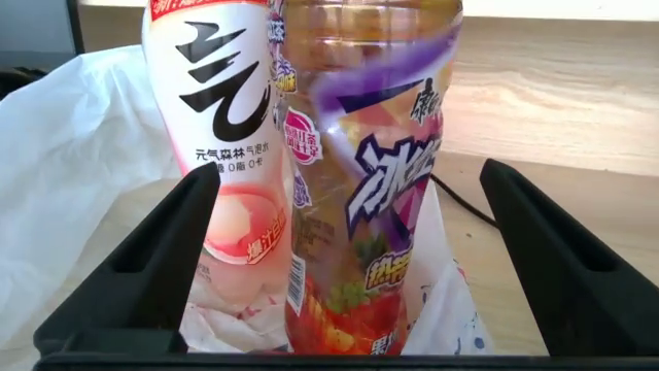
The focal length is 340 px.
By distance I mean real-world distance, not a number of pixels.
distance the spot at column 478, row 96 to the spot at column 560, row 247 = 354 millimetres
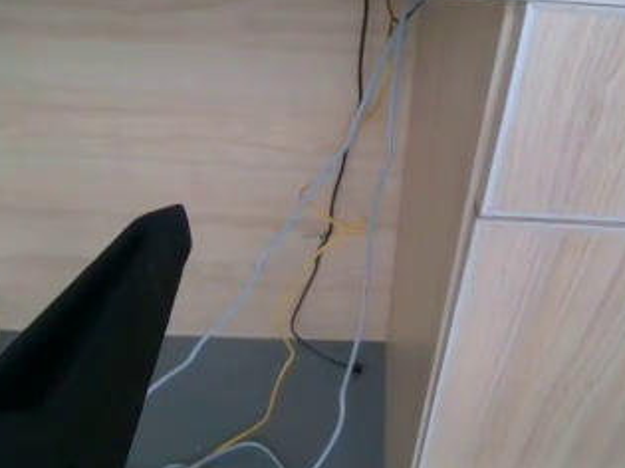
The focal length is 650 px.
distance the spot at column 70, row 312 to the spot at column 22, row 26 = 883 millimetres
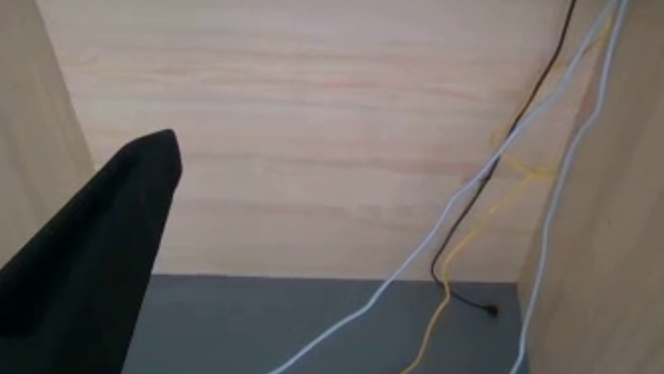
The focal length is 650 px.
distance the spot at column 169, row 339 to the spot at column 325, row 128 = 493 millimetres
